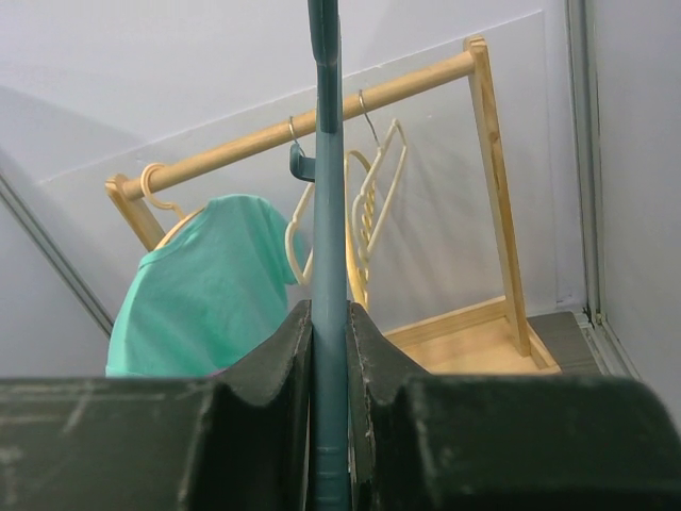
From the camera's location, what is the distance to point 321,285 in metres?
0.123

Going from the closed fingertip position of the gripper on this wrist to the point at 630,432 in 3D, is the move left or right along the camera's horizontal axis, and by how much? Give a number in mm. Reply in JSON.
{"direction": "right", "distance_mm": 24}

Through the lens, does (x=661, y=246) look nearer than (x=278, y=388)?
No

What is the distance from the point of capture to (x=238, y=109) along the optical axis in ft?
2.592

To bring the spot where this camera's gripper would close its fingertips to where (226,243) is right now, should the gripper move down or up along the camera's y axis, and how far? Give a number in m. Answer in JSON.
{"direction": "up", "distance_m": 0.045}

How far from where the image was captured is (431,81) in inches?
21.00

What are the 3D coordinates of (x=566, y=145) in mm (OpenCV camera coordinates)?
(409, -202, 730)

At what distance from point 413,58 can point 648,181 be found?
0.399 meters

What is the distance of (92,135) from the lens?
0.867 m

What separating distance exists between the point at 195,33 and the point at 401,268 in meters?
0.604

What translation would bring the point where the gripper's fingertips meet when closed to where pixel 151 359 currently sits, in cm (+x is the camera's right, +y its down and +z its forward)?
(-23.4, 11.0, 38.7)

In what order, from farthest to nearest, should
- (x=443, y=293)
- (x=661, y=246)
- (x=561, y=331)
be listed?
(x=443, y=293)
(x=561, y=331)
(x=661, y=246)

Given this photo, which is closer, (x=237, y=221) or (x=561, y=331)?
(x=237, y=221)

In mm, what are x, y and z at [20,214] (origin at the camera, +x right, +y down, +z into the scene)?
(-744, -108, 979)

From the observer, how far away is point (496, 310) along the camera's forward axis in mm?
901

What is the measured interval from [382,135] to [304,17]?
0.776 ft

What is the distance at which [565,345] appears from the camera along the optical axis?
2.618 ft

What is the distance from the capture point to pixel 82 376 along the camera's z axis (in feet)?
3.480

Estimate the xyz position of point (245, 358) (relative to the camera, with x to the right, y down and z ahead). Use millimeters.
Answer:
(-20, 22, 93)

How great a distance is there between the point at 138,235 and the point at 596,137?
0.745 metres

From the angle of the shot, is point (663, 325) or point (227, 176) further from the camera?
point (227, 176)

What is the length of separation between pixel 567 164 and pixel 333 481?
31.55 inches

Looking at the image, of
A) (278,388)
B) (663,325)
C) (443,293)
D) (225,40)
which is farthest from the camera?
(443,293)

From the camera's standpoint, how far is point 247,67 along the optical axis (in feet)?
2.453

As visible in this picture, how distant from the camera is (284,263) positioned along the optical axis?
81.8 cm

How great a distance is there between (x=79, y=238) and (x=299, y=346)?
3.649ft

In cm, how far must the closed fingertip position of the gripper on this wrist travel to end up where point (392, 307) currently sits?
84.7
